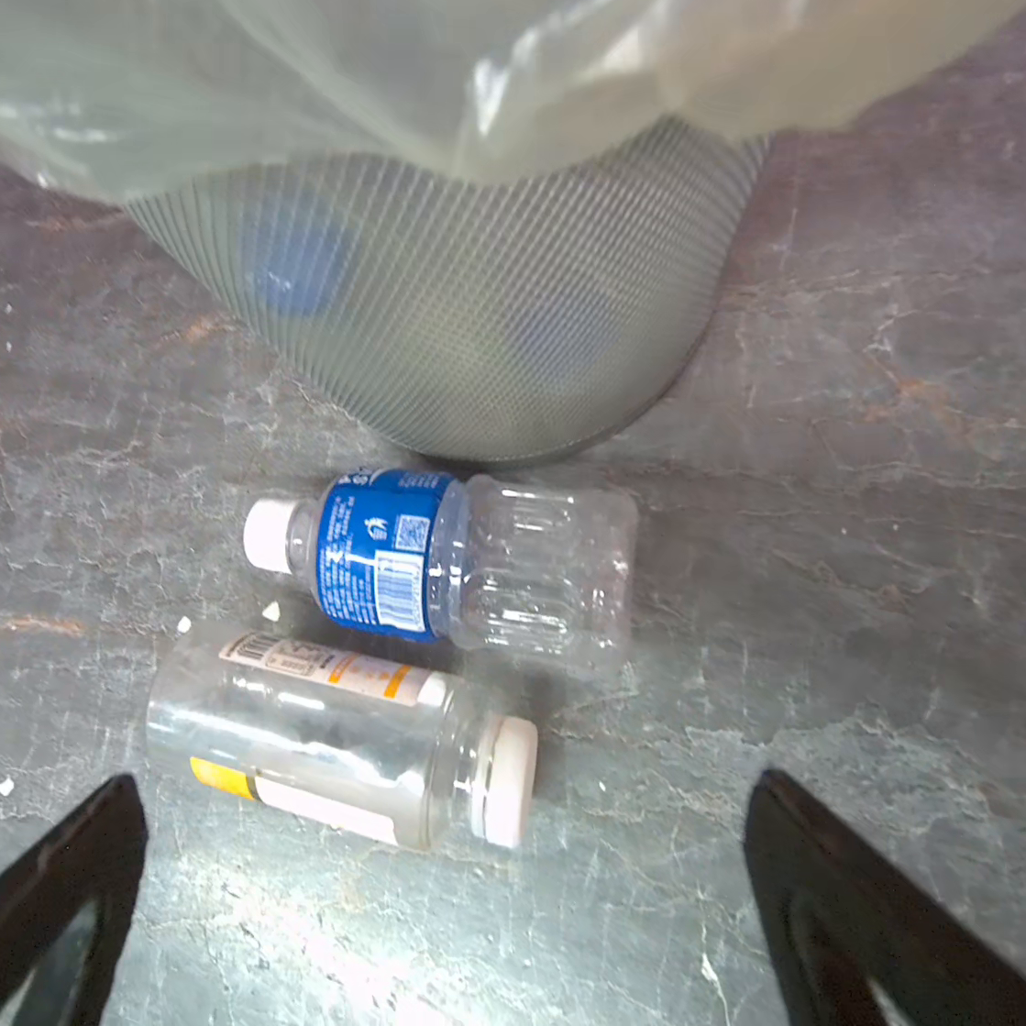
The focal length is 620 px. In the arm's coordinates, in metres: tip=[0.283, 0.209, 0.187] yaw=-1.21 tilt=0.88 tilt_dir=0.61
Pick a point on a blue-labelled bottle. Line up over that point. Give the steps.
Blue-labelled bottle: pixel (479, 561)
Spot straight below the gripper: (540, 761)
Error right in the image ~ -0.016 m
Error up in the image ~ 0.063 m
Image right, in the arm's axes = (cos(yaw), sin(yaw)) = (cos(-1.21), sin(-1.21)) = (0.353, -0.936)
Image up, in the arm's axes = (-sin(yaw), cos(yaw)) = (0.936, 0.353)
Move = error right * image right + error up * image up = -0.016 * (0.353, -0.936) + 0.063 * (0.936, 0.353) = (0.053, 0.037) m
New position = tip + move = (0.283, 0.209) + (0.053, 0.037) = (0.336, 0.246) m
Length of the move = sqrt(0.053**2 + 0.037**2) = 0.065 m
Lined up before moving (within 0.02 m)? 0.065 >= 0.02, so no
